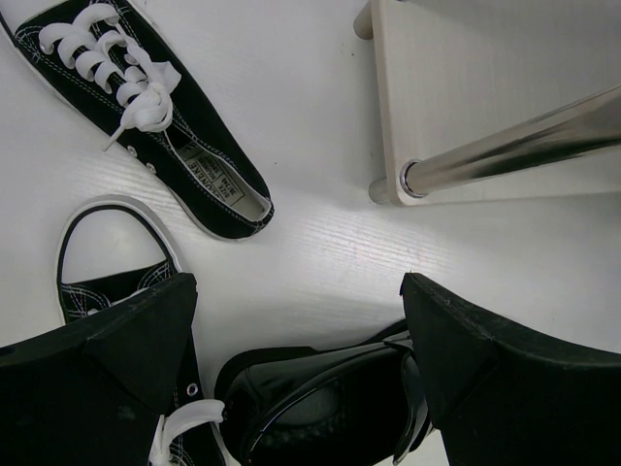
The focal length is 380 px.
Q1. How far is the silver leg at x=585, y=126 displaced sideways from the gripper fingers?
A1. 124 millimeters to the right

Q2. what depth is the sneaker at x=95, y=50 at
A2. about 240 millimeters

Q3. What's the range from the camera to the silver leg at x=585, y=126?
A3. about 162 millimeters

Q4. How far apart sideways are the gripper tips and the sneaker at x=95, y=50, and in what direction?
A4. 133 millimeters to the left

